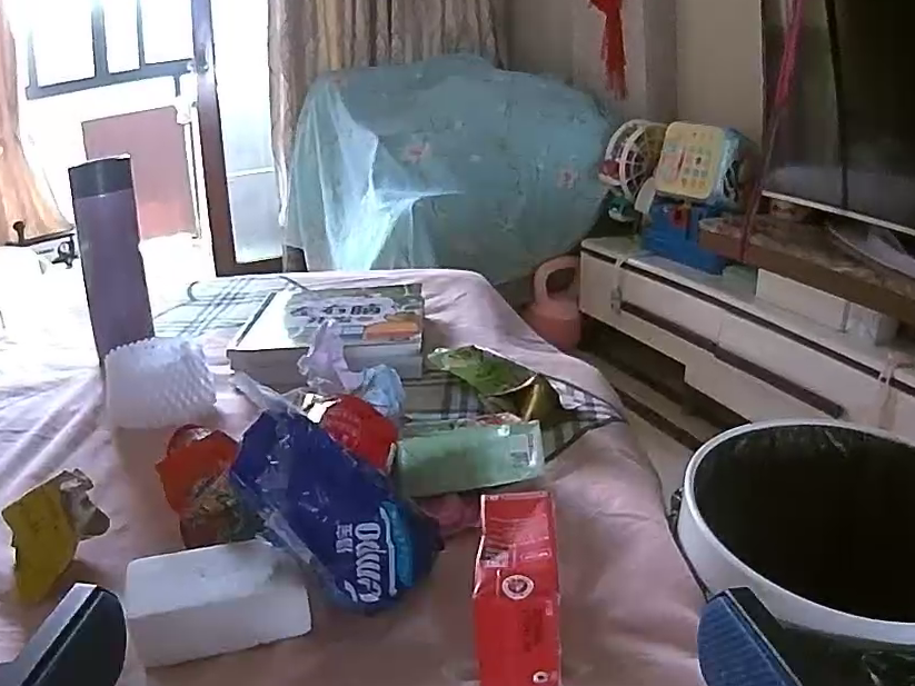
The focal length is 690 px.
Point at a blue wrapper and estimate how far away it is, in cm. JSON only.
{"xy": [334, 513], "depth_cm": 28.2}
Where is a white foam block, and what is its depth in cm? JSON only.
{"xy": [217, 605], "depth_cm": 27.0}
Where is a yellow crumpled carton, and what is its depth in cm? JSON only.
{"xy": [47, 532], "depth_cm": 30.6}
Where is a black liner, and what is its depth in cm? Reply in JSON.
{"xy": [849, 528], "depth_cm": 37.5}
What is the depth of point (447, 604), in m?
0.305
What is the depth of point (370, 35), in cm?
237.5
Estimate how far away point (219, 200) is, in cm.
256.9
